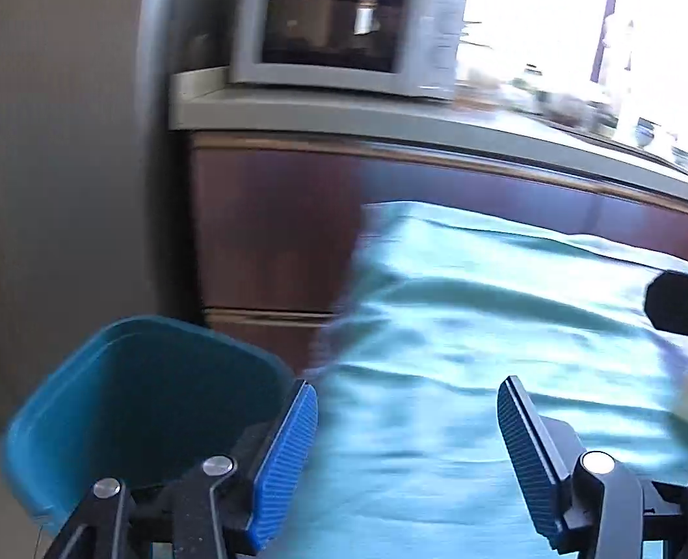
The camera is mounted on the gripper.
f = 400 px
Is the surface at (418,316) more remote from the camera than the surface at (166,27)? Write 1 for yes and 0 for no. 0
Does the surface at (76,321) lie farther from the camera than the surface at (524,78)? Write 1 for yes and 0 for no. 0
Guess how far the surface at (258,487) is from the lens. 7.3cm
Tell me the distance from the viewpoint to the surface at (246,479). 7.4cm
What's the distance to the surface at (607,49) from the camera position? 97.6cm
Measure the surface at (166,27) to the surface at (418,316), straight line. 53.2cm
